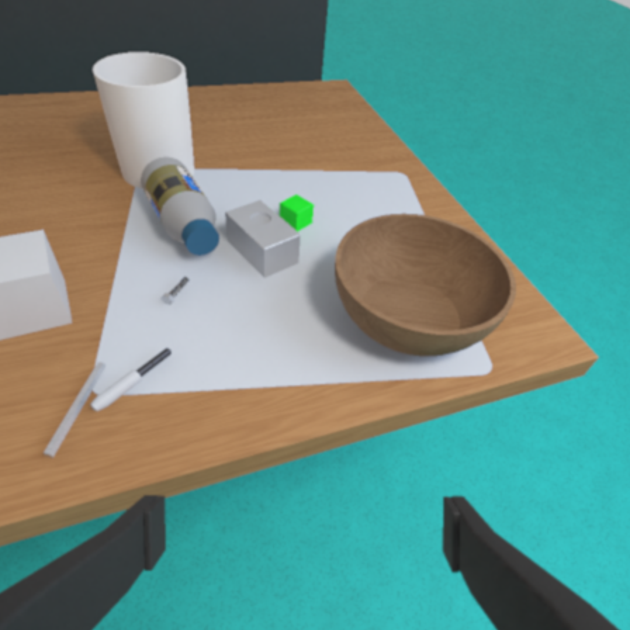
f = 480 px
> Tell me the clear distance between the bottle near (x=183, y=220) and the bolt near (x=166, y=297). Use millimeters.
23
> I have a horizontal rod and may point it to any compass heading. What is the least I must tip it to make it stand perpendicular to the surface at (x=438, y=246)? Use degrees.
20
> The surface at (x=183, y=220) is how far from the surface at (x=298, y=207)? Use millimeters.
112
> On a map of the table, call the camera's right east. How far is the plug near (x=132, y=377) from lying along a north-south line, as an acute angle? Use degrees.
32
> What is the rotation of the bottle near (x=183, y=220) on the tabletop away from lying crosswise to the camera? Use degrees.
61
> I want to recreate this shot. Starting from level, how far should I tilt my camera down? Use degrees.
46
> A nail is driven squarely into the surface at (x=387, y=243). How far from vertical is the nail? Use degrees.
68
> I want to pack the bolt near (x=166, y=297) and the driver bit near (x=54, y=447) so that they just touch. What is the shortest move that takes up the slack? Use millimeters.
73
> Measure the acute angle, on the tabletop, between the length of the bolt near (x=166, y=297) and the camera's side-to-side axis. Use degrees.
66
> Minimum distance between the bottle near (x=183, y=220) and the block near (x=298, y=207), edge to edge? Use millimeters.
64
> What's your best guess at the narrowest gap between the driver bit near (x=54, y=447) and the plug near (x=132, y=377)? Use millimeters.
6
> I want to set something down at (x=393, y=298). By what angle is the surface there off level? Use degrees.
0
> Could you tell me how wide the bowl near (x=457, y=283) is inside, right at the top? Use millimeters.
133
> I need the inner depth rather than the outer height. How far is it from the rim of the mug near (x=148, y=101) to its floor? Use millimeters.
102
